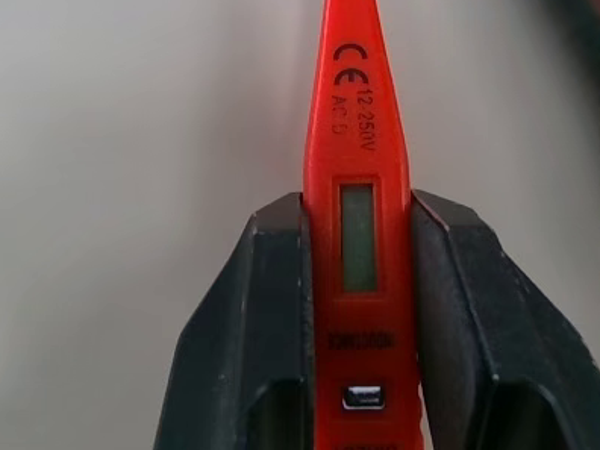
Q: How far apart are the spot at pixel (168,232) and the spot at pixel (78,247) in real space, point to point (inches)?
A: 0.6
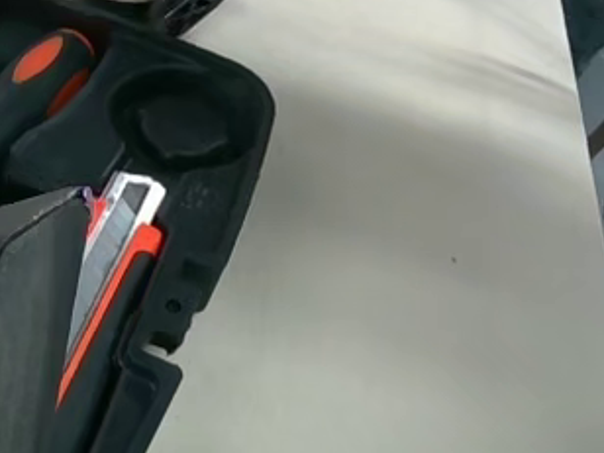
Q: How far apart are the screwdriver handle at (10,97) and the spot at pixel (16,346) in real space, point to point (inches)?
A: 8.1
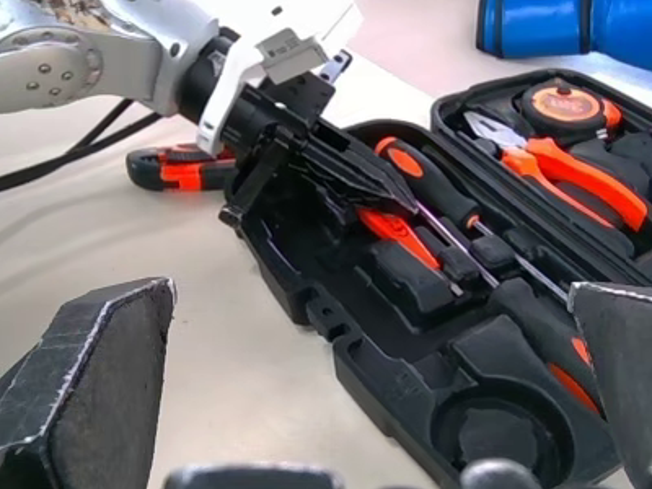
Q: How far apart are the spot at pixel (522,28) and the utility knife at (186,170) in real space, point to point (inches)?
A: 10.9
